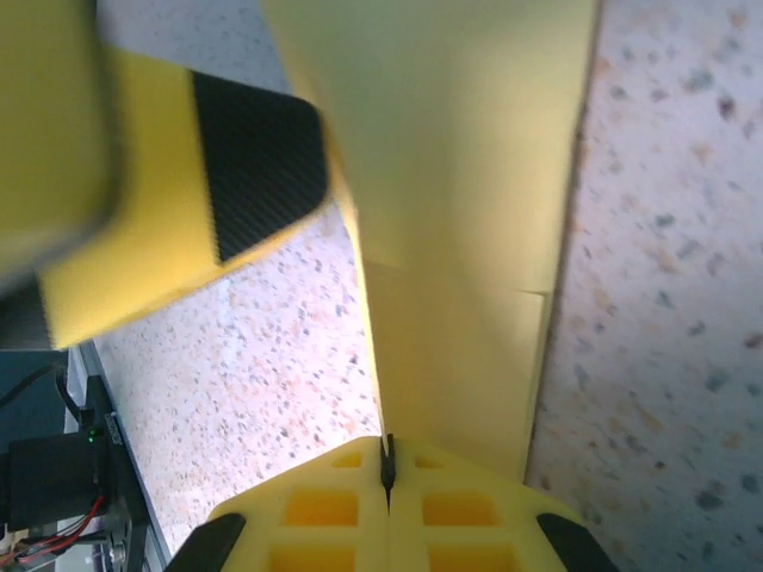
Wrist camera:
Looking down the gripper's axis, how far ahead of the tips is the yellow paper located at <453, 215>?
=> 0.026 metres
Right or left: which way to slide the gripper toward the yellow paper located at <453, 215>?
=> Right
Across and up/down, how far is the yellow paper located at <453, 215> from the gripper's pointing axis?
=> 0.013 metres to the right; 0.043 metres up
